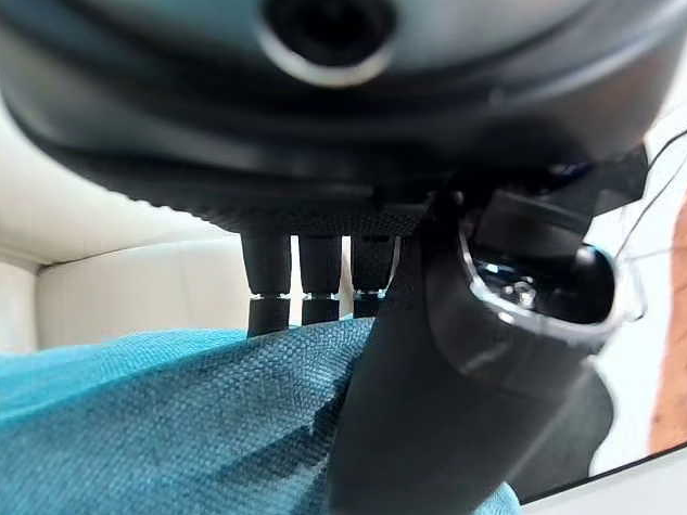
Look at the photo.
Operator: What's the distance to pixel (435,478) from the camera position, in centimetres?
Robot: 8.5
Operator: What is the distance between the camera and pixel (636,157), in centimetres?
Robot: 6.7
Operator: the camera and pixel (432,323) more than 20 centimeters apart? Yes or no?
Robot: No
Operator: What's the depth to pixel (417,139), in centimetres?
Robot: 5.8
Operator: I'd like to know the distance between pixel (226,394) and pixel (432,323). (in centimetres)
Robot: 6.3
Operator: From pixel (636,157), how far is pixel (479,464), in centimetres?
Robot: 7.9
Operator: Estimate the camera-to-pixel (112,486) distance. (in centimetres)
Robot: 8.6
